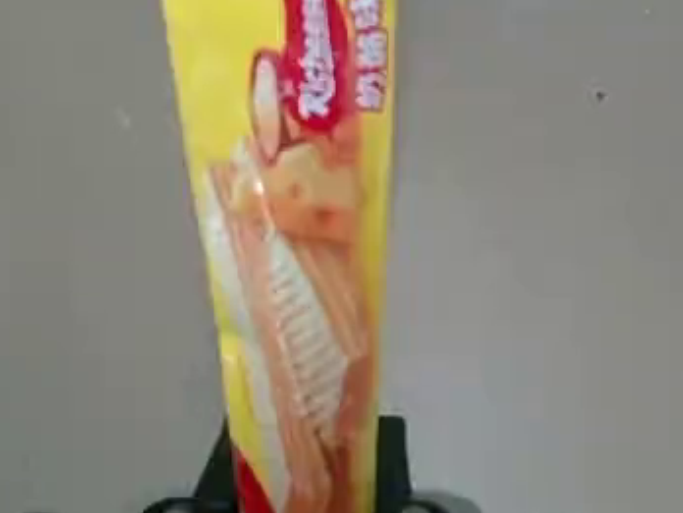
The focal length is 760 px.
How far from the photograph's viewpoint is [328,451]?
0.114 metres

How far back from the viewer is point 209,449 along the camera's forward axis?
1.315 ft

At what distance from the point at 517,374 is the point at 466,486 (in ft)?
0.217

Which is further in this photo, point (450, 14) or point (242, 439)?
point (450, 14)

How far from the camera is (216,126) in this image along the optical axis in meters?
0.100

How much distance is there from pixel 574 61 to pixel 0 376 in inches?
12.75

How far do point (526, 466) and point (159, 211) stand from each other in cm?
22.5

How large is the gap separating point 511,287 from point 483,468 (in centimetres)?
9.7

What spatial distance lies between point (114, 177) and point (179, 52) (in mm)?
283

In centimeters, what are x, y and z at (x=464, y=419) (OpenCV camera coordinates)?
(6.2, 8.2, 38.9)

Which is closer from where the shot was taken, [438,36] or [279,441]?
[279,441]

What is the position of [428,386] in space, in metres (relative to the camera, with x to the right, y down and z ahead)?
(0.044, 0.064, 0.386)

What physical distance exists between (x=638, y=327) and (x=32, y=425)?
1.025 ft

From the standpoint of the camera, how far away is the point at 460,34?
34.1 centimetres

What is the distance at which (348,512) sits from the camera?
11.6 centimetres

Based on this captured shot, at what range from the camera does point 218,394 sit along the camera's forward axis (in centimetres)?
39.2

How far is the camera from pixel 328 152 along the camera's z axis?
10.0cm

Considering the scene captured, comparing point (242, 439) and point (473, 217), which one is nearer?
point (242, 439)

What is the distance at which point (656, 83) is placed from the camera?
34.1 centimetres

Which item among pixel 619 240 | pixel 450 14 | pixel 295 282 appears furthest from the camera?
pixel 619 240

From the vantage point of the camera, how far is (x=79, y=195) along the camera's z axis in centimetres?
37.1

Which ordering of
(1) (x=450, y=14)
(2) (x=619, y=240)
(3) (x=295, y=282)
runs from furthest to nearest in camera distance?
(2) (x=619, y=240) → (1) (x=450, y=14) → (3) (x=295, y=282)

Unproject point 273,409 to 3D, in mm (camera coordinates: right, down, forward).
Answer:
(-10, 22, 112)
